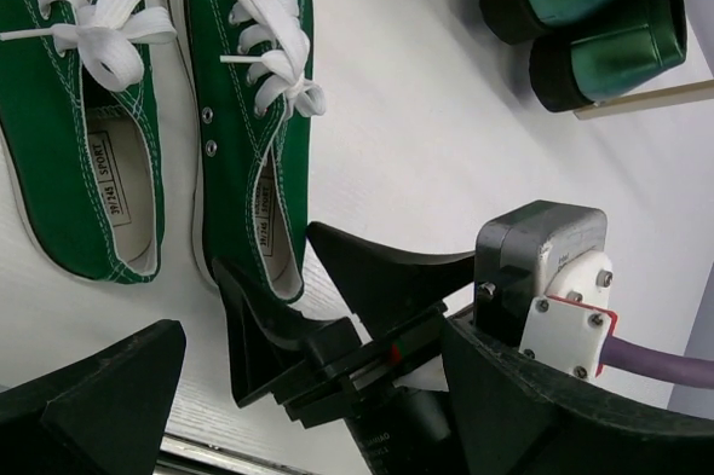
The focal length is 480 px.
Does the green canvas sneaker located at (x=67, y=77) fall inside the left half of the frame? Answer: yes
If air were blown at the green canvas sneaker from the outside inward toward the photo's middle, which way would the green canvas sneaker be pushed, right or left? Answer: right
